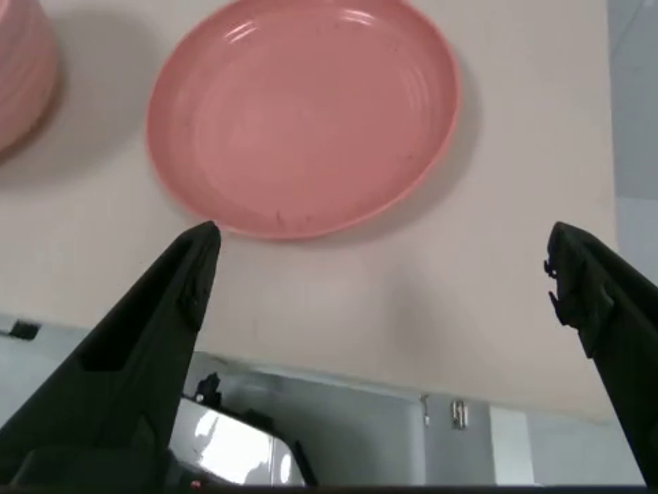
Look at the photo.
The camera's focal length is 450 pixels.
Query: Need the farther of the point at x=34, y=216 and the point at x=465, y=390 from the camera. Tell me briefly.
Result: I think the point at x=34, y=216.
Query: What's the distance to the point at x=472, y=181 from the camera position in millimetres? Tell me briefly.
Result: Around 220 millimetres.
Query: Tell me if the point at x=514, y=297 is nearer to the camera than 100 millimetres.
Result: Nope
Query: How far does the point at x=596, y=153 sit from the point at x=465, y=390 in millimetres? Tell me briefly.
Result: Close to 136 millimetres.
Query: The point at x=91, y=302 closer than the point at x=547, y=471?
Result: Yep
